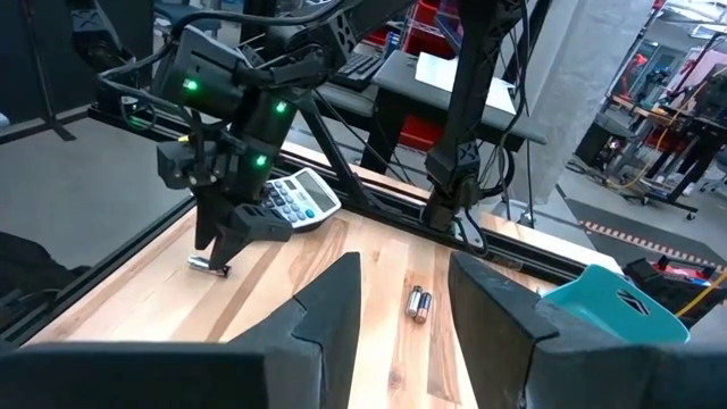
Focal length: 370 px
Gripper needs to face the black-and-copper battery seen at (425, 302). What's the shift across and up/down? Right: 64 mm and down: 236 mm.
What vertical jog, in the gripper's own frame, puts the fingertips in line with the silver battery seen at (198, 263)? Down: 162 mm.
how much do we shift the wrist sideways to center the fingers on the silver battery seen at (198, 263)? Left: 215 mm.
